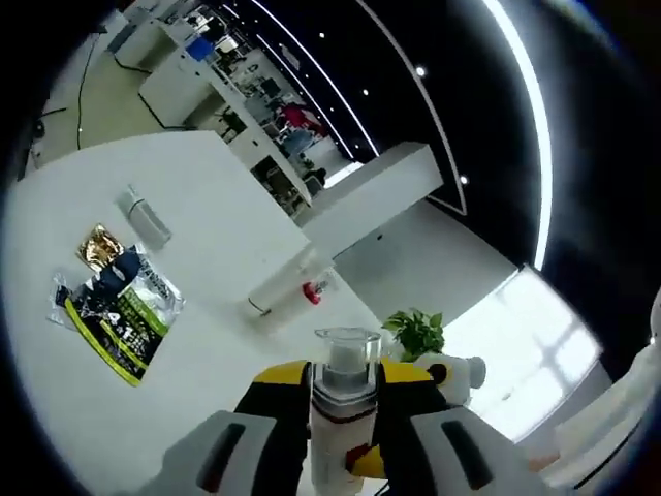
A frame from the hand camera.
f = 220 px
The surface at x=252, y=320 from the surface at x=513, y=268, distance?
It's about 3.0 m.
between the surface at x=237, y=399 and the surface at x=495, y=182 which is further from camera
I think the surface at x=495, y=182.
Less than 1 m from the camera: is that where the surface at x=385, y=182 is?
No
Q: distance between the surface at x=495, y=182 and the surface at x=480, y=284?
Best guess: 1.3 m.
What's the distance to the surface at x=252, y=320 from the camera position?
The surface at x=252, y=320 sits about 0.4 m away.
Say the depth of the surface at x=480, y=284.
It's roughly 2.3 m from the lens.
